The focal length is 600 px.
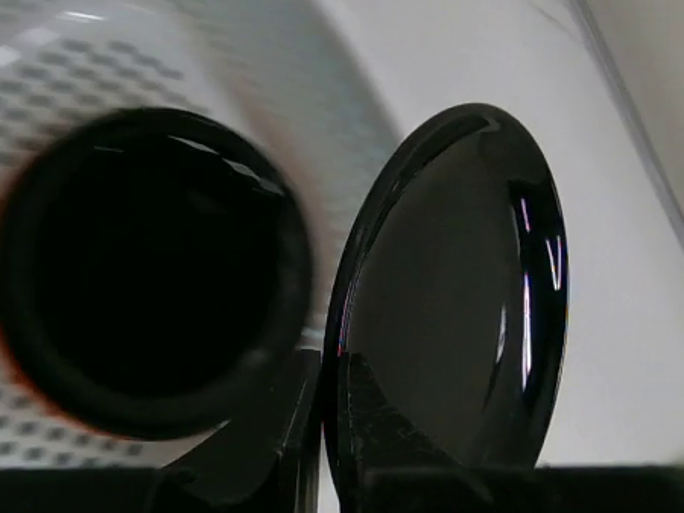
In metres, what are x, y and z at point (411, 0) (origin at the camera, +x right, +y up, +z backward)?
(0.046, 0.168, -0.400)

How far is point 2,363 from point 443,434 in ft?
0.648

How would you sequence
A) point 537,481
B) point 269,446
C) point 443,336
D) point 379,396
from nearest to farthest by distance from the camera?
point 537,481
point 269,446
point 379,396
point 443,336

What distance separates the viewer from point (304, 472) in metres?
0.094

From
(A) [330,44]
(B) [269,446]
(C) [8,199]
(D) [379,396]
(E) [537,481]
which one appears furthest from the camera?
(A) [330,44]

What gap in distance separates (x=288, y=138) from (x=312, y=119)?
22mm

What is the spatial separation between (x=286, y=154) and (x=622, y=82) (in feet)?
1.169

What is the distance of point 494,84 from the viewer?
1.443ft

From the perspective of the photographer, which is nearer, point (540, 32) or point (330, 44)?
point (330, 44)

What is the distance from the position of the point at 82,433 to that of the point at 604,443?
42.0 cm

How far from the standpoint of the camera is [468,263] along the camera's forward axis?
190mm

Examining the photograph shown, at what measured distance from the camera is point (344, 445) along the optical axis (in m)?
0.085

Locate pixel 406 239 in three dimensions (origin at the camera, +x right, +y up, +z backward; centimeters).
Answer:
(1.8, 0.5, -16.6)

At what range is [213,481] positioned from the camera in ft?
0.228

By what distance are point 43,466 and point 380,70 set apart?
0.293m

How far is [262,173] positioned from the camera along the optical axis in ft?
0.991

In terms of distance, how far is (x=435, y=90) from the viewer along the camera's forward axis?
40.9 cm

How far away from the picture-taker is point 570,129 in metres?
0.487

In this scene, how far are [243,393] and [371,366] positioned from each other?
0.143 metres

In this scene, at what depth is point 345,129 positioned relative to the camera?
0.291 m

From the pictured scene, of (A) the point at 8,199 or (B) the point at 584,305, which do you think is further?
(B) the point at 584,305

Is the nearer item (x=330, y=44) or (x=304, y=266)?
(x=330, y=44)

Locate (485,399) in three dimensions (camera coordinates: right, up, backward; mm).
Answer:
(50, -50, -204)
